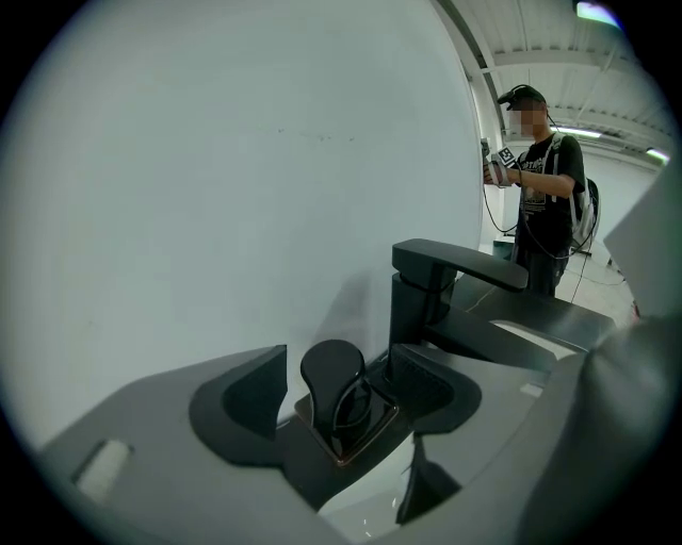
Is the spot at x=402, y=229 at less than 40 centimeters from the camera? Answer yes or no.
yes
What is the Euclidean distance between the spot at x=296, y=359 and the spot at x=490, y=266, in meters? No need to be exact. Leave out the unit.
0.17
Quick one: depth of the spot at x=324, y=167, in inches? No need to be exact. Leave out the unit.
4
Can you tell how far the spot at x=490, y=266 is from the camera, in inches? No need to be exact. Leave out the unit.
3
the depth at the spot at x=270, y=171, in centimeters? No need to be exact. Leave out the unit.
9
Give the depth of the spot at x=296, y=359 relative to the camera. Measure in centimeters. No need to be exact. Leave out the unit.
14
